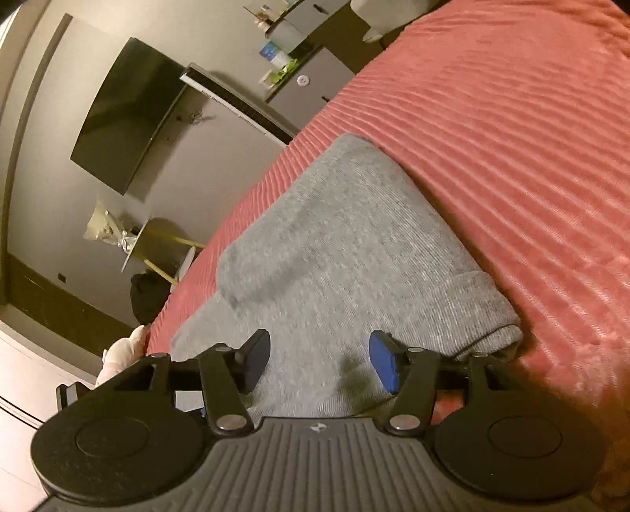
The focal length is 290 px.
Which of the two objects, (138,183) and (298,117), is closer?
(298,117)

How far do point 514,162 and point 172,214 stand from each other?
92.27 inches

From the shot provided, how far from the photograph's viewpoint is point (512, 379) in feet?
0.225

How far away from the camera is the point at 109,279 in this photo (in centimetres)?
227.0

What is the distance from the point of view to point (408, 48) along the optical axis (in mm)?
376

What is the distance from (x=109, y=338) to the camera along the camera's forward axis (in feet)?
8.067

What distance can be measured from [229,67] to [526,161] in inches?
71.31

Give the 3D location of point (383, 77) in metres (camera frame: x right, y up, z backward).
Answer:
(0.102, 0.309, -0.393)

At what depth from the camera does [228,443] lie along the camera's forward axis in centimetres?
5.0

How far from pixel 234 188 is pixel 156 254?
3.052 feet

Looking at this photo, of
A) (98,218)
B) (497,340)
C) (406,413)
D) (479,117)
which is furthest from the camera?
(98,218)

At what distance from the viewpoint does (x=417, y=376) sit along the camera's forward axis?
77 millimetres

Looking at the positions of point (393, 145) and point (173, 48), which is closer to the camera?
point (393, 145)

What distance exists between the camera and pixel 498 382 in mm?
71

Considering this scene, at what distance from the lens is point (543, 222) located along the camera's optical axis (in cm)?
12.9

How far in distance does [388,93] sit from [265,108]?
1.433 metres

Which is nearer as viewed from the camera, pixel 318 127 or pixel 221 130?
pixel 318 127

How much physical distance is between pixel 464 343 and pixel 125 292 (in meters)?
3.039

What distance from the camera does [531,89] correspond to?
0.151 metres

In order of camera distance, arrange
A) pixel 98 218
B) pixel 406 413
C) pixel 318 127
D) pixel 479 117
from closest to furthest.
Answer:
pixel 406 413, pixel 479 117, pixel 318 127, pixel 98 218

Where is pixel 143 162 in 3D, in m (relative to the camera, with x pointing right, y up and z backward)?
(-1.317, 0.784, -1.771)

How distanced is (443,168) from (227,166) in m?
1.967

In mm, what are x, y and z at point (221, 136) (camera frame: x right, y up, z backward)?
(-677, 898, -1765)
